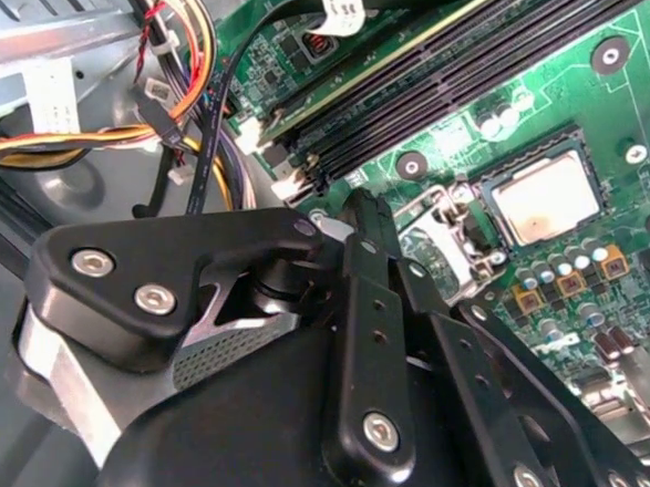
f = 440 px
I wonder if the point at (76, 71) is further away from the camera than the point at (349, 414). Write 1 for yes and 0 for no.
1
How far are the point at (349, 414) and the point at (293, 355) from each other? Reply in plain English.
My estimate is 18mm.
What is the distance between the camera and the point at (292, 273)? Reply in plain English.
Close to 111mm.
